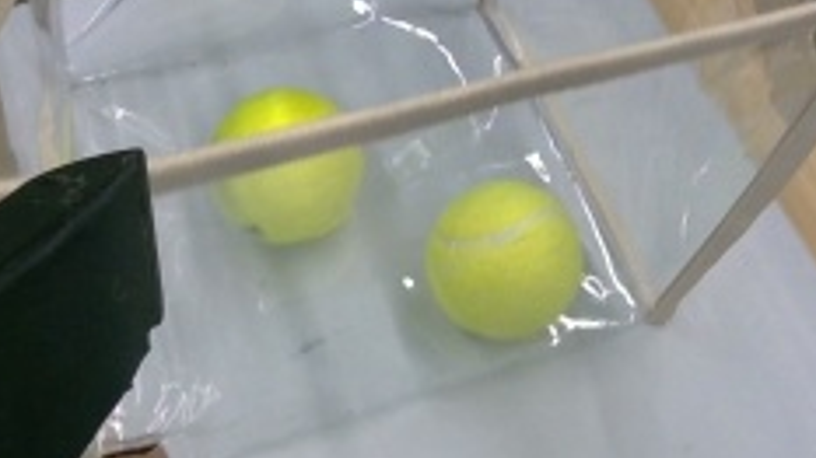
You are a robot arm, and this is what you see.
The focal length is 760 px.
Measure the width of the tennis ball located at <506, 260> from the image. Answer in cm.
About 6.2 cm

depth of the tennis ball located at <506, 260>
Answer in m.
About 0.295 m

